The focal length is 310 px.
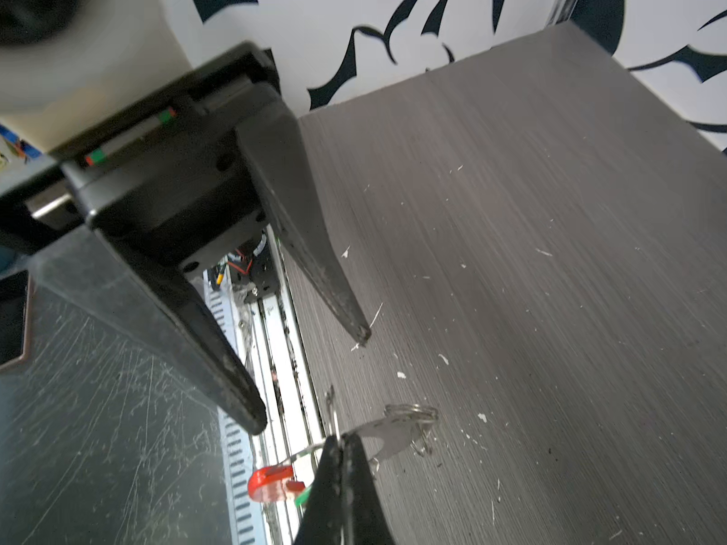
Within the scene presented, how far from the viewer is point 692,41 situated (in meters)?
0.55

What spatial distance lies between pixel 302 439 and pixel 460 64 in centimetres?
71.8

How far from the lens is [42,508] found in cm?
35.0

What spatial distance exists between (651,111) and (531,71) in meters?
0.21

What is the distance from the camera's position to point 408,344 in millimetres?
420

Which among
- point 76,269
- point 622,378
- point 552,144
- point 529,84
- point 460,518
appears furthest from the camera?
point 529,84

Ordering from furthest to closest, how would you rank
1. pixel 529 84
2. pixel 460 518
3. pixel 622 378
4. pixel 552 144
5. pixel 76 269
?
pixel 529 84 → pixel 552 144 → pixel 622 378 → pixel 460 518 → pixel 76 269

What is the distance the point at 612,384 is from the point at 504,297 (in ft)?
0.49

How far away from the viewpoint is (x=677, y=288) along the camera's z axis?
436mm

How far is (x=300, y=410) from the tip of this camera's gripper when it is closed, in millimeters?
326

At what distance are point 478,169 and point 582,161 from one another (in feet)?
0.55

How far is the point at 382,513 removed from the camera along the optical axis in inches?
2.46

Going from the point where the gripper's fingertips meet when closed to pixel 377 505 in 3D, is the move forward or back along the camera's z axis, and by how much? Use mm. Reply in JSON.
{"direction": "back", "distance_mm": 28}

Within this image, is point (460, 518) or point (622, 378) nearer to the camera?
point (460, 518)

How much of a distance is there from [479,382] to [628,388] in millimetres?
171

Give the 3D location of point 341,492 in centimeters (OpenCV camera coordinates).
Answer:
(-0.5, 4.7, 6.9)

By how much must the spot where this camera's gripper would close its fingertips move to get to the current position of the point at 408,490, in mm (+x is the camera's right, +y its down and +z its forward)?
(58, 183, 258)

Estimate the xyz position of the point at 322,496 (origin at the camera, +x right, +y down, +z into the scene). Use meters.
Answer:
(-0.009, 0.047, 0.067)

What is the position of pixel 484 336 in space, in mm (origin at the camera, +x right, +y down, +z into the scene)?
(160, 81, 420)

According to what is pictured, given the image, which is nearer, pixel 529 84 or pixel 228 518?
pixel 228 518

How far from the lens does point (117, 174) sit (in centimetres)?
8.7

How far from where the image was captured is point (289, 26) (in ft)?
1.80

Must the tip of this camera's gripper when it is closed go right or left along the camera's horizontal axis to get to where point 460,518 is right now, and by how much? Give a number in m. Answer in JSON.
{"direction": "right", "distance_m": 0.113}

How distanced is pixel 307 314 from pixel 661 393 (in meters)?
0.44

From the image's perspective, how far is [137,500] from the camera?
0.35 metres

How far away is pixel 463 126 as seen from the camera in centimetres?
58.1
